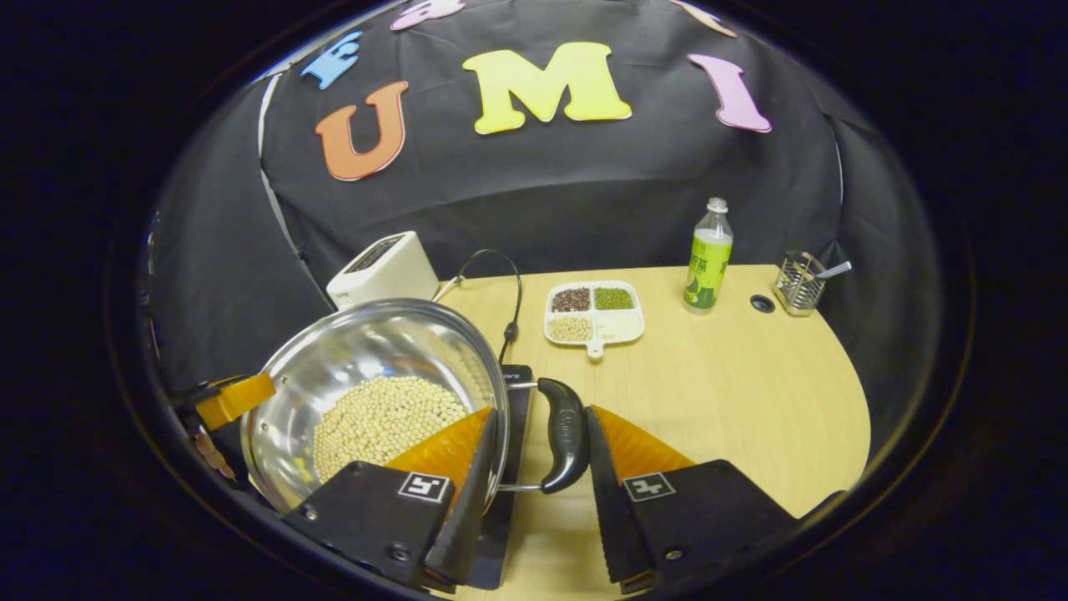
Looking through the camera, the divided tray is about 429 mm away.
Edge to edge, the divided tray spans 163 mm.
From where the picture was taken, the bottle is about 332 mm away.
